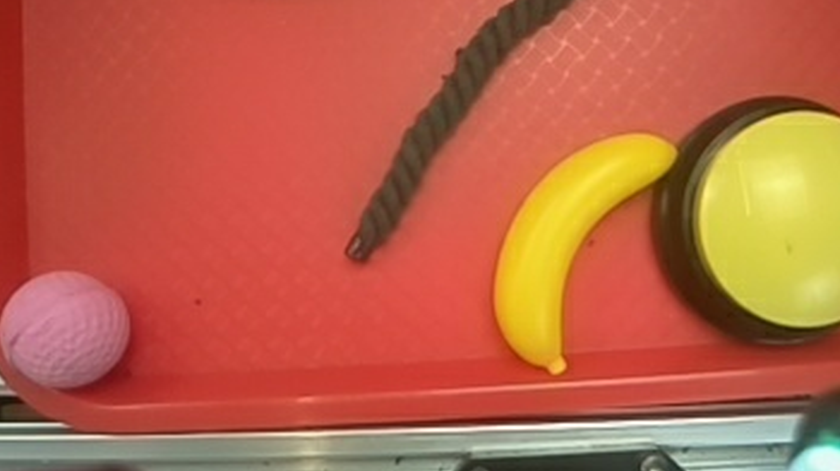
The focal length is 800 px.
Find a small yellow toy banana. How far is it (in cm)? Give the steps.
Pixel: (565, 248)
Edges: (511, 346), (622, 136)
Size in the image = √((622 - 511)² + (346 - 136)²) = 238 px
Physical size ≈ 8.1 cm
Distance from the camera = focal length · physical size / size in the image = 800 · 8.1 / 238 = 27.2 cm
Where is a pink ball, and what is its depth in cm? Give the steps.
Pixel: (63, 328)
Edges: (64, 272), (64, 390)
Size in the image = 390 - 272 = 118 px
Physical size ≈ 3.9 cm
Distance from the camera = focal length · physical size / size in the image = 800 · 3.9 / 118 = 26.4 cm
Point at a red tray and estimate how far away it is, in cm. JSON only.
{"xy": [128, 99], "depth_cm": 28.5}
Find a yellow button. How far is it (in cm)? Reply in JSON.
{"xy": [795, 217], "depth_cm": 25.4}
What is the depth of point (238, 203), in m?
0.285
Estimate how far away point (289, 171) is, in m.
0.286
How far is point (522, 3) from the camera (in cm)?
28.6
